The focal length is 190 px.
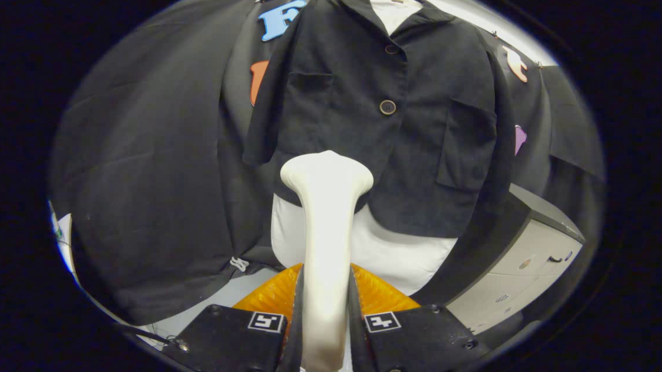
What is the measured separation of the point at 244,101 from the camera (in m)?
0.651

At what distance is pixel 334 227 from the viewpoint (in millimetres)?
136

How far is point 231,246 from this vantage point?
1.107 metres

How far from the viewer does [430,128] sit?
23.5cm

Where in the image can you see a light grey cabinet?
(528, 270)

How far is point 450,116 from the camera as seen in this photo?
225 millimetres

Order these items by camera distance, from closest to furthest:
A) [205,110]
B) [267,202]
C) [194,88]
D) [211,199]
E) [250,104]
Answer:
[194,88] < [205,110] < [250,104] < [211,199] < [267,202]

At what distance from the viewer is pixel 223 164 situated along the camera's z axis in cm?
81.6

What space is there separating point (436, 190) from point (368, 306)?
233 millimetres

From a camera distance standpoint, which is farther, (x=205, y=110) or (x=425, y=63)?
(x=205, y=110)

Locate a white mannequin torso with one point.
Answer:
[377, 252]

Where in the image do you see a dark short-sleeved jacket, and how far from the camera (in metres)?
[383, 124], 0.245 metres

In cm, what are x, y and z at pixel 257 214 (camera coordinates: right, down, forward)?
(-46.8, 20.4, 111.8)

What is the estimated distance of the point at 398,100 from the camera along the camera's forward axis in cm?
23.0

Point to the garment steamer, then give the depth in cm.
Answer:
[327, 211], 14.4 cm

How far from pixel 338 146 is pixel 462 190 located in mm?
210

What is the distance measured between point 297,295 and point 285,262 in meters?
0.297

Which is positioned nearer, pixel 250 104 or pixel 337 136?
pixel 337 136

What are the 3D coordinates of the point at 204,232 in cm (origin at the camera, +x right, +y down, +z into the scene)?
(-72.4, 29.8, 86.1)

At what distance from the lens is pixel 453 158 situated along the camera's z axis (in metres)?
0.237

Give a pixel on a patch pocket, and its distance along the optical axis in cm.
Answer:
(464, 146), 23.1 cm

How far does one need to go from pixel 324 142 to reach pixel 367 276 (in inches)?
8.58
